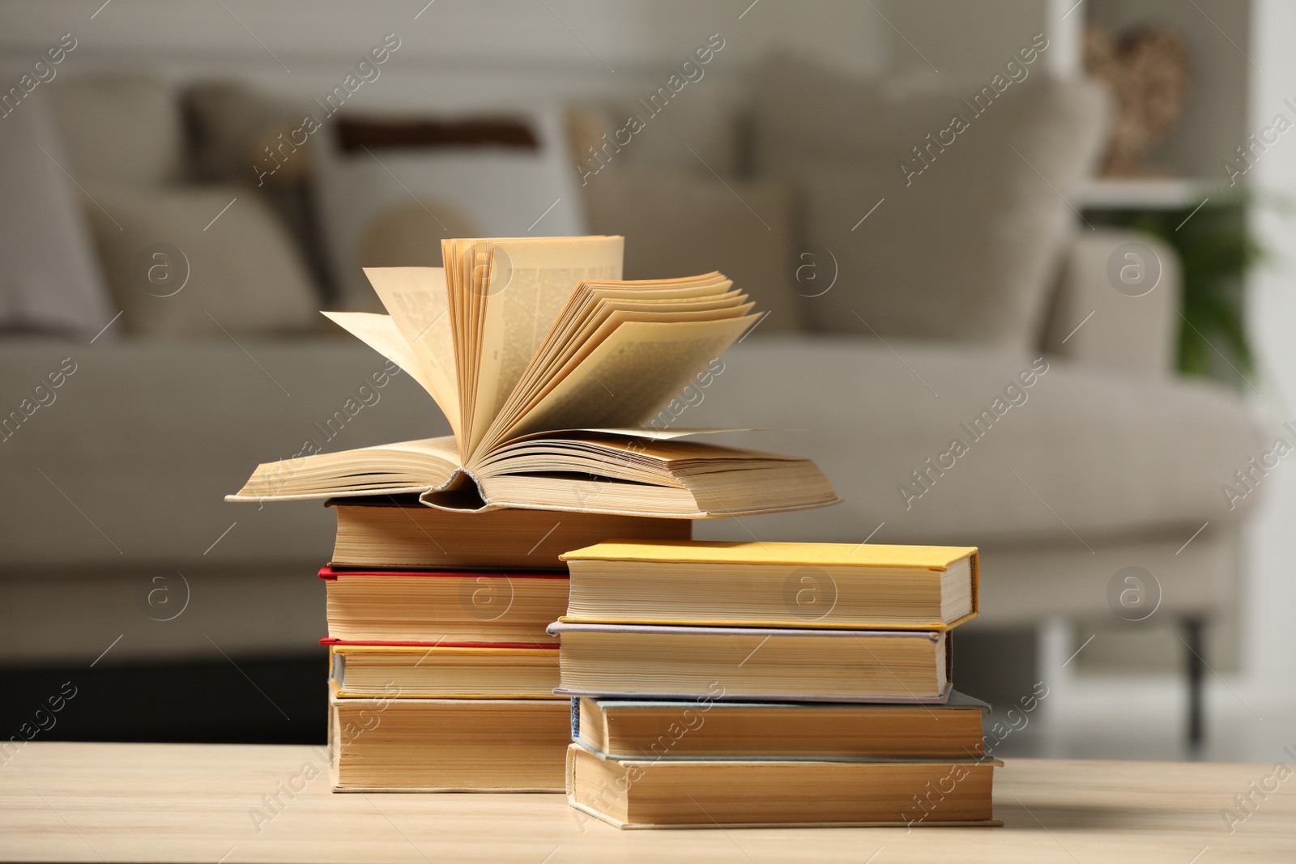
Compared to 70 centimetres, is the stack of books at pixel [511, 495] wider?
No.
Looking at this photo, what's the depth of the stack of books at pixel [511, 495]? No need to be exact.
91 centimetres.
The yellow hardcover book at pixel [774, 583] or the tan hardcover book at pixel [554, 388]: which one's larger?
The tan hardcover book.
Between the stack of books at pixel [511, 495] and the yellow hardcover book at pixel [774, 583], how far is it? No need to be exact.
13 centimetres.
